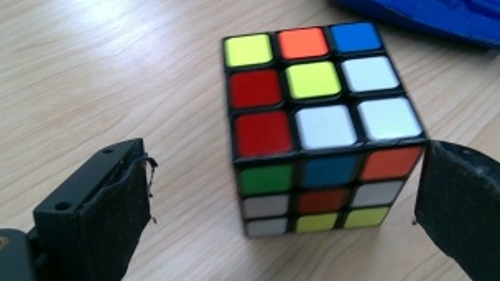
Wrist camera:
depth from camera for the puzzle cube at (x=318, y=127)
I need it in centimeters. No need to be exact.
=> 10
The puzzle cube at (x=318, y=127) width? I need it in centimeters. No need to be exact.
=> 5
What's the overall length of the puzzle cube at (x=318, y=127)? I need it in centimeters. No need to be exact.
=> 8
